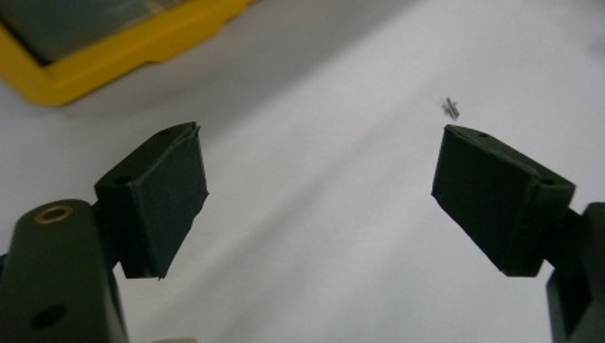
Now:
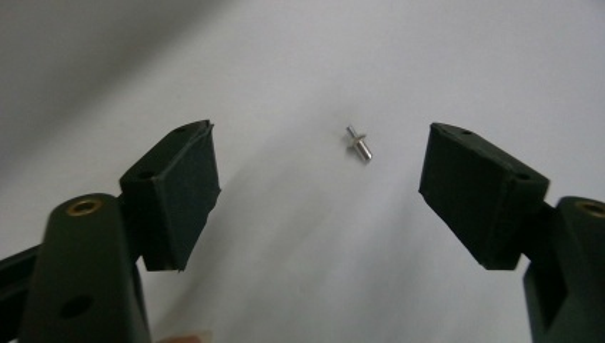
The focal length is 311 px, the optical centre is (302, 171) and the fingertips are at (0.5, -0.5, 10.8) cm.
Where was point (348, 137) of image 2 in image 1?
[446, 102]
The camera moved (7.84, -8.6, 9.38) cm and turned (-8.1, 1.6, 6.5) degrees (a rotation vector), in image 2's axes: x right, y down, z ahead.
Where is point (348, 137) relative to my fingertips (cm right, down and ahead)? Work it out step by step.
Match in image 1: (446, 102)
Lens distortion: small
Corrected for the turn = (446, 102) rotated by (8.1, -1.6, -6.5) degrees = (430, 39)
Disparity in y = 39 - 137 = -98 px
Pixels from centre = 39 - 171 = -132 px
Depth = (focal length · move down - pixels from centre · move ahead) / disparity = (311 · (-8.6) - (-132) · 9.38) / (-98) = (-2674.6 - (-1238.16)) / (-98) = -1436.44 / (-98) = 14.7 cm
Right of the camera = (x - centre x) · depth / focal length = (348 - 302) · 14.7 / 311 = 2.2 cm
Down from the camera = (y - centre y) · depth / focal length = (137 - 171) · 14.7 / 311 = -1.6 cm
From the fingertips = (right, down, depth) - fingertips = (2.2, -1.6, 14.7) - (0.5, -0.5, 10.8) = (1.7, -1.1, 3.9) cm
If I closed now, would that point be between the fingertips? no
